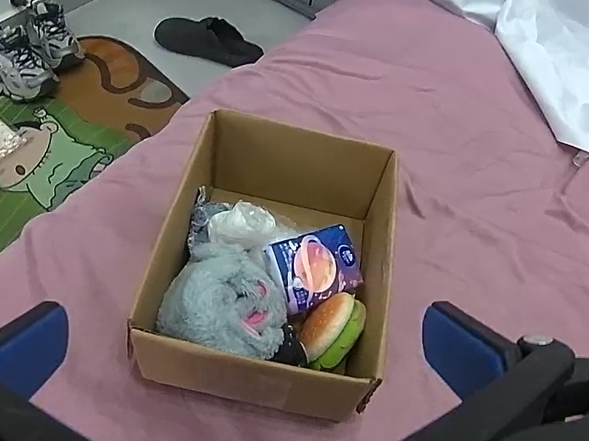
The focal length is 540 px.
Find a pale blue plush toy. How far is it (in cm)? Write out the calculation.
Position in the image: (223, 303)
Edge pixels: (172, 282), (285, 315)
Apparent size = √((285 - 172)² + (315 - 282)²) = 118 px
Real size ≈ 7.8 cm
Distance from the camera = focal length × real size / apparent size = 540 × 7.8 / 118 = 35.7 cm
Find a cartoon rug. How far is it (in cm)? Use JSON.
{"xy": [114, 100], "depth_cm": 122.9}
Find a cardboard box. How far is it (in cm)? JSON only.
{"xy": [312, 179], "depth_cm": 46.0}
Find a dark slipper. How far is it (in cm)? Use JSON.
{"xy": [211, 38], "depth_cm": 132.8}
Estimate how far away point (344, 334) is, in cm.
35.6
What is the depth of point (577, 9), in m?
0.713
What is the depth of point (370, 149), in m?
0.421
